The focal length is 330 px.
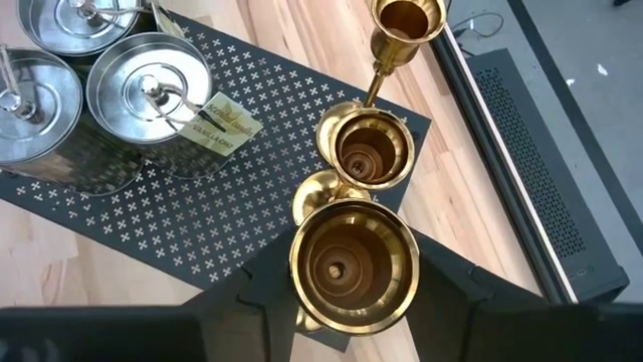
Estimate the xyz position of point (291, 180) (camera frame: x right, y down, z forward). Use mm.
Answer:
(-24, -3, 285)

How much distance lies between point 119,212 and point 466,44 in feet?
5.25

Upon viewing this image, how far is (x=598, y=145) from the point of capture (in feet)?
4.57

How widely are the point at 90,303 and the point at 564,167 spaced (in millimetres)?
806

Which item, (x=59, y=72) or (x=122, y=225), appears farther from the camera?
(x=122, y=225)

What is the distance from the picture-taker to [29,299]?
375 mm

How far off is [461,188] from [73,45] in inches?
16.83

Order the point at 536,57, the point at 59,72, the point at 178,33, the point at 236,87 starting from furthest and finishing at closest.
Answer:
1. the point at 536,57
2. the point at 236,87
3. the point at 178,33
4. the point at 59,72

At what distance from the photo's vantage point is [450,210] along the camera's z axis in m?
0.43

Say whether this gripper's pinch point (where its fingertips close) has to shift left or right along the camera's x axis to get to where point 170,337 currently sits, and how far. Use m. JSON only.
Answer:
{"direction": "left", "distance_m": 0.027}

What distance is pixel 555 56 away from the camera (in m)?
1.48

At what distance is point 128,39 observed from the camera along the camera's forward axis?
0.677 feet

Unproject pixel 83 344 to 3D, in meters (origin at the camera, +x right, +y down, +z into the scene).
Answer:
(-0.026, 0.018, 0.036)

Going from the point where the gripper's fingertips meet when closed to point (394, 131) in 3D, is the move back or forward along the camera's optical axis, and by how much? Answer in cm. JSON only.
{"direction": "forward", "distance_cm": 2.1}

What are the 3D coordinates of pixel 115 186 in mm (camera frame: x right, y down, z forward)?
(-168, 2, 267)

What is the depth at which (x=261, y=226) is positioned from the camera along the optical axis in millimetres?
274

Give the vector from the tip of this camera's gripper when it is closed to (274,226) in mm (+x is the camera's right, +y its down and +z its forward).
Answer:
(-48, 18, 166)

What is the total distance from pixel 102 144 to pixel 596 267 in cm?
77.4

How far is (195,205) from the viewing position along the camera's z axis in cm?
27.5

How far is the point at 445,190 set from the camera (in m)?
0.43

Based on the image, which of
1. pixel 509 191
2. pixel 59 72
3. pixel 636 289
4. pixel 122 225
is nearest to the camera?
pixel 59 72

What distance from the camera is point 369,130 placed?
0.442 ft

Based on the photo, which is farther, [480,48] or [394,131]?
[480,48]

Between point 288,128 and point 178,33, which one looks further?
point 288,128

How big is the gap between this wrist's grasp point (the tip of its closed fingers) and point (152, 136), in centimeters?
15.0

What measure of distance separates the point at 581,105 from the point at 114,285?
5.959ft

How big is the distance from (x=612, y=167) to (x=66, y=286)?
185.0 cm
